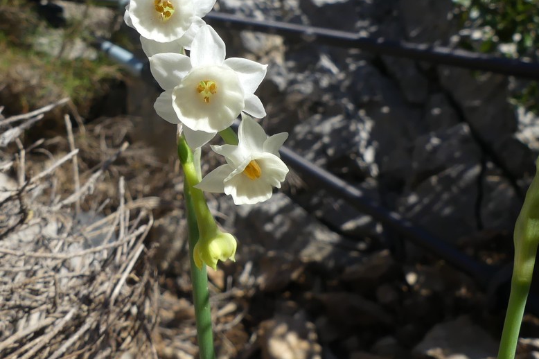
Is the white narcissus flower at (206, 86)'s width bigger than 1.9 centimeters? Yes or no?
Yes.
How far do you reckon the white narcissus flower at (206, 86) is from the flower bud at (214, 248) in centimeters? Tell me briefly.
Roughly 5.3 centimeters.
